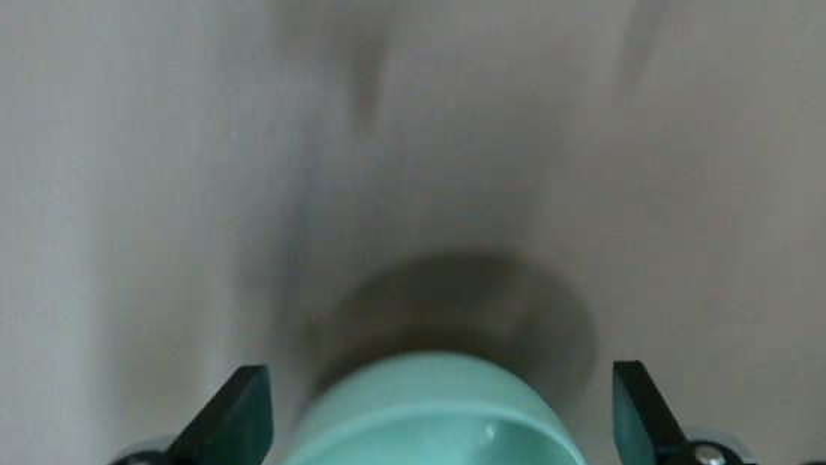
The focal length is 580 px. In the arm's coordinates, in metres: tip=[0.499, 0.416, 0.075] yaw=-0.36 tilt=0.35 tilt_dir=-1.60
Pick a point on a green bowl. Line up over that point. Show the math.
Green bowl: at (433, 447)
Where the gripper would land: (431, 227)
Gap right in the picture ≈ -0.005 m
Gap up in the picture ≈ -0.103 m
Picture right, in the arm's axes = (cos(yaw), sin(yaw)) = (cos(-0.36), sin(-0.36)) = (0.936, -0.352)
Picture up, in the arm's axes = (-sin(yaw), cos(yaw)) = (0.352, 0.936)
Move = gap right * picture right + gap up * picture up = -0.005 * (0.936, -0.352) + (-0.103) * (0.352, 0.936) = (-0.041, -0.095) m
Goal = tip + move = (0.499, 0.416) + (-0.041, -0.095) = (0.458, 0.321) m
Distance to move = sqrt((-0.041)^2 + (-0.095)^2) = 0.103 m
Lined up already (within 0.02 m)? 0.103 >= 0.02, so no
